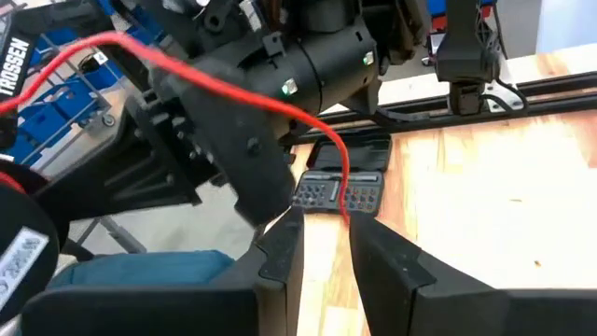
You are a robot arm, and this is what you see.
Question: Camera distance of pixel (95, 152)? Answer in inches. Round it. Write numbers in words.
Answer: five inches

Question: how far away is pixel (248, 153) from the camera in this shot
Answer in inches. Round it. Write numbers in words.
Answer: four inches

Question: Does pixel (62, 155) or pixel (457, 206) sit farther from the camera?
Answer: pixel (62, 155)

Question: From the camera's point of view, which is nearer: pixel (418, 223) or pixel (133, 194)?
Answer: pixel (133, 194)

